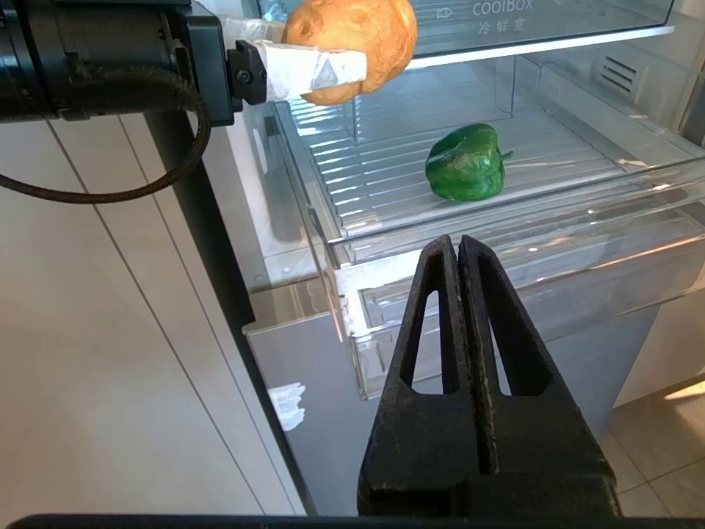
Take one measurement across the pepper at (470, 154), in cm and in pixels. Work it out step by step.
Actual span ≈ 8.5 cm
Opposite edges: (457, 200), (479, 124)
Apparent span = √((479 - 457)² + (200 - 124)²) = 79 px
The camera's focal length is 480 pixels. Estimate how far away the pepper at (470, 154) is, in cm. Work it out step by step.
Depth = focal length · actual span / apparent span = 480 · 8.5 / 79 = 51.6 cm
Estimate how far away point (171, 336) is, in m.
0.573
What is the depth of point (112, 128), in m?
0.413
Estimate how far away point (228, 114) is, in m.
0.243
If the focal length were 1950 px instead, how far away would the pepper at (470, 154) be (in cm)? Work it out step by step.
Depth = focal length · actual span / apparent span = 1950 · 8.5 / 79 = 209.8 cm
